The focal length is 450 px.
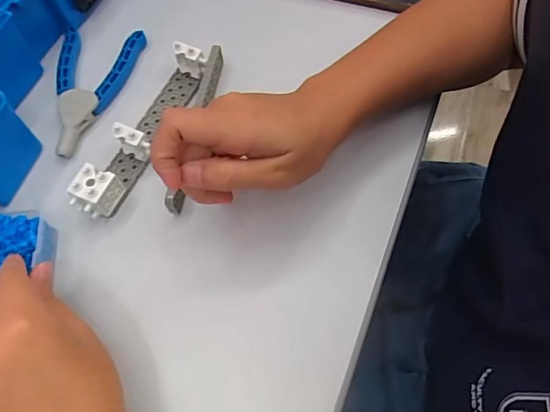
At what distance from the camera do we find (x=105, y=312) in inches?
12.52

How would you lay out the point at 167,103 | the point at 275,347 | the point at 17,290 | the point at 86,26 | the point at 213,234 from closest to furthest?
1. the point at 17,290
2. the point at 275,347
3. the point at 213,234
4. the point at 167,103
5. the point at 86,26

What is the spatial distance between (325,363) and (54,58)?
0.34 m

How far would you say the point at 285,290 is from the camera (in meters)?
0.33

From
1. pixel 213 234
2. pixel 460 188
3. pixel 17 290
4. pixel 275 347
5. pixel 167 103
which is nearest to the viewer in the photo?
pixel 17 290

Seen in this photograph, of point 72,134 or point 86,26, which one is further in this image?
point 86,26

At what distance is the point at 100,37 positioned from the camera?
441 mm

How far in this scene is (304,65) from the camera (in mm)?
496

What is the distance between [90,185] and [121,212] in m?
0.04

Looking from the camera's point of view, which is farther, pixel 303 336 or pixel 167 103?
pixel 167 103

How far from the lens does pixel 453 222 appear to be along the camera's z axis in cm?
45.9

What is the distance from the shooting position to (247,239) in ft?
1.14

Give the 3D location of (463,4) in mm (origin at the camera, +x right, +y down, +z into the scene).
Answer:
(141, -151, 328)

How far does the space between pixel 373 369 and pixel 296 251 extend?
0.533ft

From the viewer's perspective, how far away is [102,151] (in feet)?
1.20

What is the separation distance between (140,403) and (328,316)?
0.13 metres

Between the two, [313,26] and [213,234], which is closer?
[213,234]

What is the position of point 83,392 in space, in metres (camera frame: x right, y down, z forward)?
(-0.098, 0.096, 0.242)

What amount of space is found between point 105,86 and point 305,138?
20.1cm

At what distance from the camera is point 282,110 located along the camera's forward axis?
27.7cm

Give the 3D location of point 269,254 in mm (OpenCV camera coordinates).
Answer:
(-4, 36, 341)

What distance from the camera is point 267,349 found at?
31.3 centimetres

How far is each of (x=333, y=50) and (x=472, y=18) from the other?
6.53 inches
